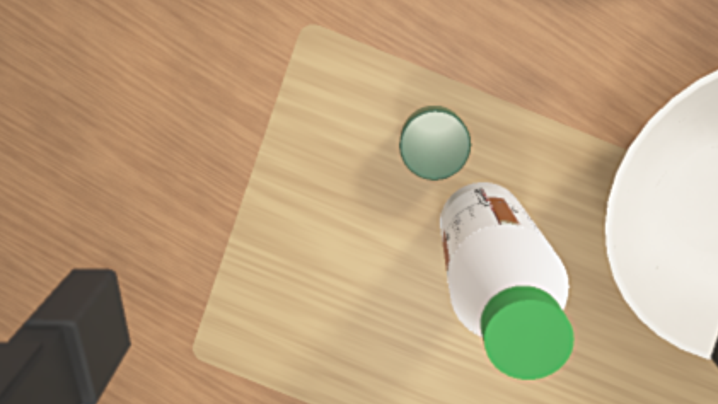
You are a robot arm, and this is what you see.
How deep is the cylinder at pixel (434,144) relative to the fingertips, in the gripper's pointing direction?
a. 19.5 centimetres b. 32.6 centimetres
a
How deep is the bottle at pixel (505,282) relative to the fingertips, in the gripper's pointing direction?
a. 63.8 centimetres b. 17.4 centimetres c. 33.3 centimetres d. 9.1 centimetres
d
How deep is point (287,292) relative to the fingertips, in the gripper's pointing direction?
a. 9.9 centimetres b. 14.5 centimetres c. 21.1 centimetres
c
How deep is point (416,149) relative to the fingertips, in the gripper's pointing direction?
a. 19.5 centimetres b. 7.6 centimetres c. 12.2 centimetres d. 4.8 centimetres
a
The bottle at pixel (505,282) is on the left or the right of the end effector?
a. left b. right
b
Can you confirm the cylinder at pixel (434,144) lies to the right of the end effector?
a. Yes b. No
a
